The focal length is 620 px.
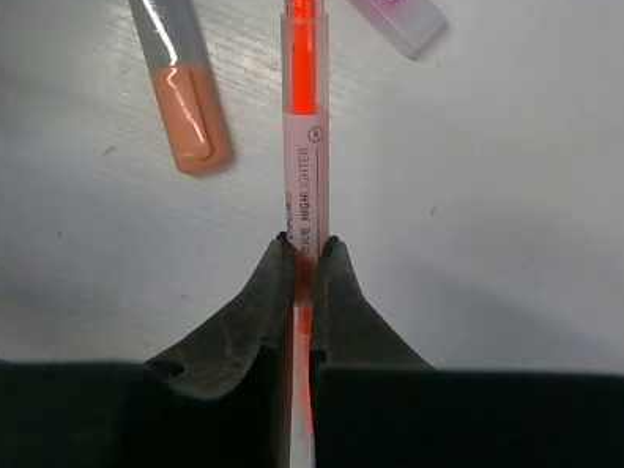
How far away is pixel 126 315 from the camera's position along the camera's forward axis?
0.28 metres

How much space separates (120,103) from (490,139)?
0.16 metres

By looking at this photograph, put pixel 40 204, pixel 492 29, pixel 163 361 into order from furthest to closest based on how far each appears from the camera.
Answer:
pixel 40 204
pixel 492 29
pixel 163 361

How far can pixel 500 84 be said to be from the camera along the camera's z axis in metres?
0.25

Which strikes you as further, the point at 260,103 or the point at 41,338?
the point at 41,338

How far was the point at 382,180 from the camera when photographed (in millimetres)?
262

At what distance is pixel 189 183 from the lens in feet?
0.90

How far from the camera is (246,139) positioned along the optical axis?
0.27 meters

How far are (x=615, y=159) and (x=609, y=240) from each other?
34 millimetres

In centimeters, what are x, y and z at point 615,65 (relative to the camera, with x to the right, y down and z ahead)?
(12.6, -7.0, 24.5)

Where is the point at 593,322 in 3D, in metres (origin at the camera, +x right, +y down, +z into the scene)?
(0.118, 0.037, 0.258)

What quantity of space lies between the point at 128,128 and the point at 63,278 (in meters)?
0.07

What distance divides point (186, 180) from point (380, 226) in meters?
0.09

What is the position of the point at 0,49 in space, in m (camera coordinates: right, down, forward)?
(-0.141, -0.084, 0.277)

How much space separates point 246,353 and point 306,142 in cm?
5.6

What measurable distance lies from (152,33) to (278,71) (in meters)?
0.06

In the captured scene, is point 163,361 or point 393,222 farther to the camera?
point 393,222

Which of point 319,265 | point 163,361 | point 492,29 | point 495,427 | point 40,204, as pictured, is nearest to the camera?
point 495,427

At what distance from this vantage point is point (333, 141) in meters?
0.26

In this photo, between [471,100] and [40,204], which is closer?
[471,100]

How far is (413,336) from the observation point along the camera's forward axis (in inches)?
10.57

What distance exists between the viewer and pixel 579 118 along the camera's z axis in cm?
25.0

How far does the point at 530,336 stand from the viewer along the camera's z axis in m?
0.26
